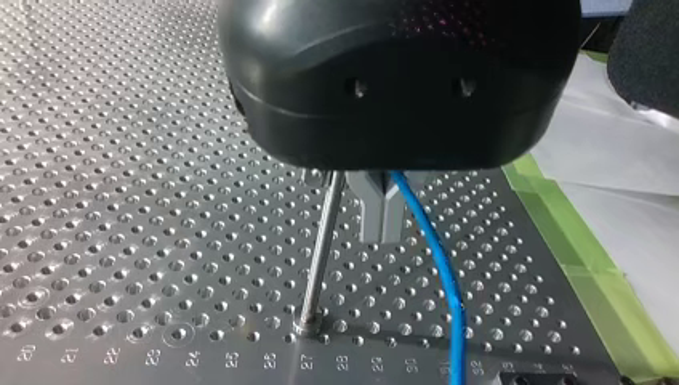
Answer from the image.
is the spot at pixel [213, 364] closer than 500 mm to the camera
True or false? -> True
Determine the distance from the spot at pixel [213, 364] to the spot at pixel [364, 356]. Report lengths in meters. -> 0.082 m
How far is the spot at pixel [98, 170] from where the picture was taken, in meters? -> 0.362 m
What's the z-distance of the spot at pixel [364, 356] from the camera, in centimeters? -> 27.6 cm
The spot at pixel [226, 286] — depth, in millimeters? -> 297 mm
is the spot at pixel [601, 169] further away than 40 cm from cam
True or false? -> True
